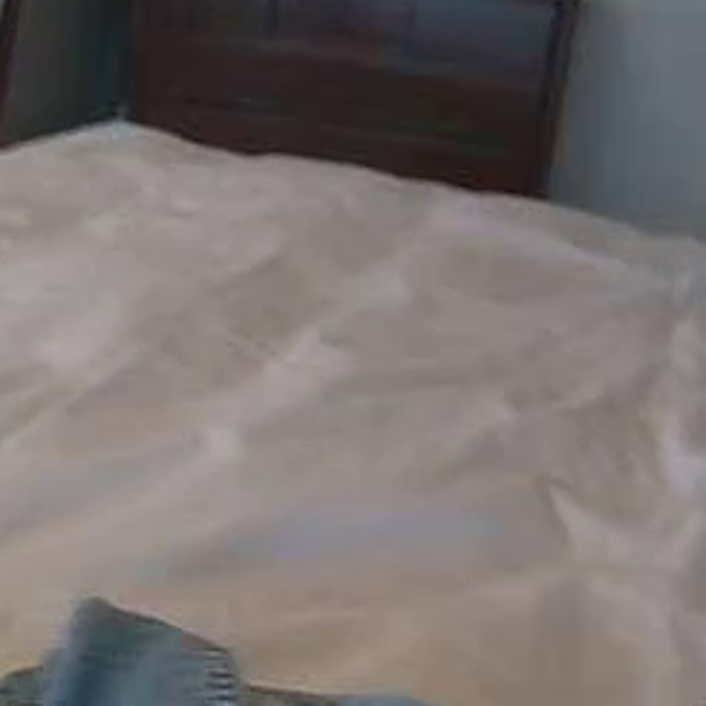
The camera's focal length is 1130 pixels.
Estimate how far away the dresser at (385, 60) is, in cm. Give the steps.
Real span ≈ 113.3 cm
Edges: (132, 21), (562, 88)
Span in the image = sqrt((562 - 132)^2 + (88 - 21)^2) = 435 px
Distance = focal length * real span / span in the image = 1130 * 113.3 / 435 = 294.3 cm
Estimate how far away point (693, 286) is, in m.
1.225
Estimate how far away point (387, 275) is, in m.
1.064
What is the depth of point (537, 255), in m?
1.220
